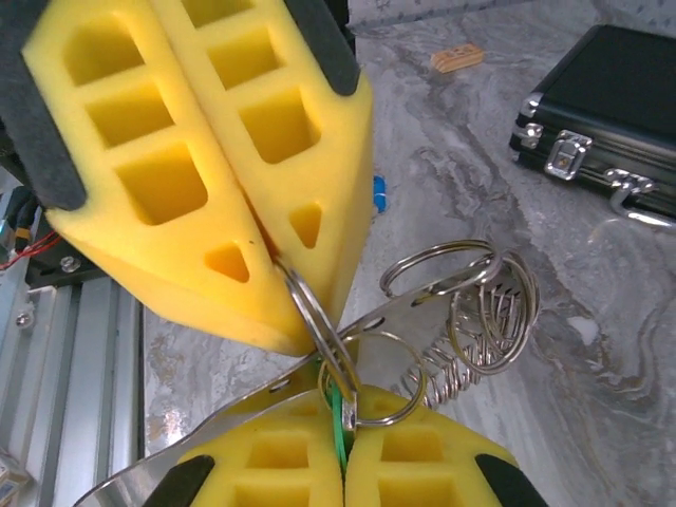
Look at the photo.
Query: 200 millimeters: is the surface at <110, 434> farther than that from the camera?
Result: yes
Query: Work out how far the surface at <81, 155> is from the surface at <323, 341>. Tell me briefly.
Result: About 43 millimeters, straight-line.
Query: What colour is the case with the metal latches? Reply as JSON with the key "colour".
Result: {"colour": "black"}
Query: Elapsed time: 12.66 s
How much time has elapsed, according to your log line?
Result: The elapsed time is 12.66 s.
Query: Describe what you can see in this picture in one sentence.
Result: Yellow gripper fingers with black edges meet around a bunch of metal rings and a shiny metal piece with a spring, above a grey marbled surface with a black case at the upper right.
Query: Let me check the distance from the point at <338, 423> to the surface at <78, 489>. Answer in a sentence.
Result: The distance is about 238 millimeters.
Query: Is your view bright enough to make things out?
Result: Yes, it's well lit.
